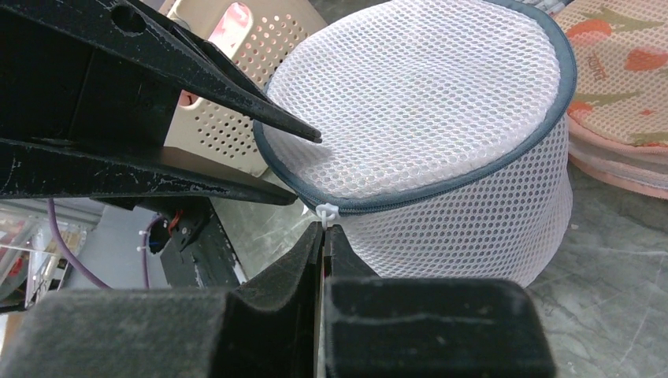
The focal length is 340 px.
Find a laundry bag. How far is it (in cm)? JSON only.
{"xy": [430, 83], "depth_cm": 16.4}
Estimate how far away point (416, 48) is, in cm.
17.7
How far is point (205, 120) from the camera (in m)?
0.364
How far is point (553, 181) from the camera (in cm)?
16.0
